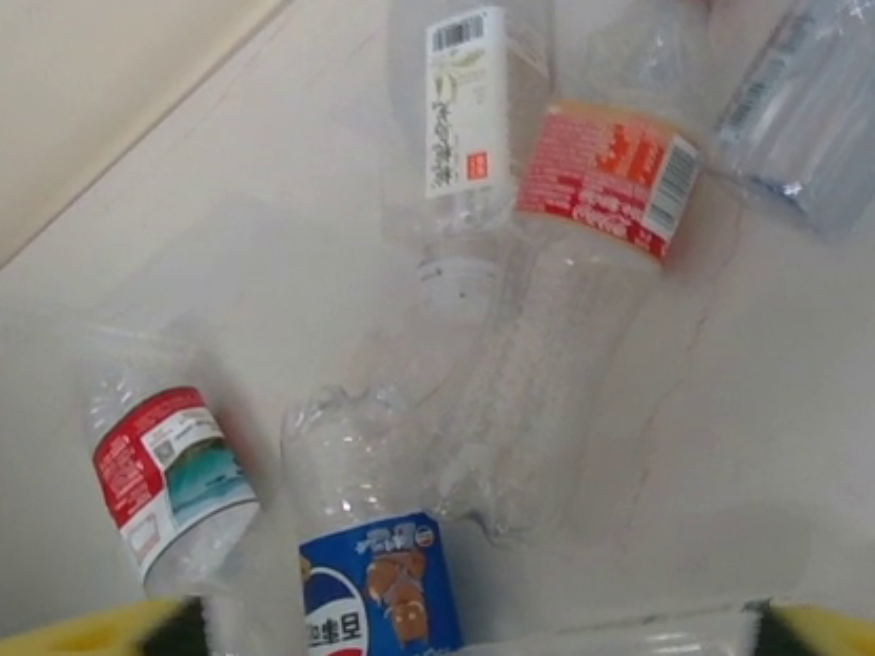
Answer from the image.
Operator: If I put my fingers on the left side of the white-label bottle at column 475, row 95, from the camera's view, are they between the white-label bottle at column 475, row 95 and the red-capped bottle at column 612, row 190?
Robot: no
Operator: If columns are counted from the image's right edge, is the small red-label bottle at column 169, row 477's column number minus the red-capped bottle at column 612, row 190's negative or positive?
Robot: positive
Operator: If the camera fired its flash, would the small red-label bottle at column 169, row 477 catch less of that light than the red-capped bottle at column 612, row 190?
Robot: yes
Operator: After the Pepsi-label bottle at column 372, row 589 and the small red-label bottle at column 169, row 477 trade places, the small red-label bottle at column 169, row 477 ends up on which side of where it started in the image, right or left?
Robot: right
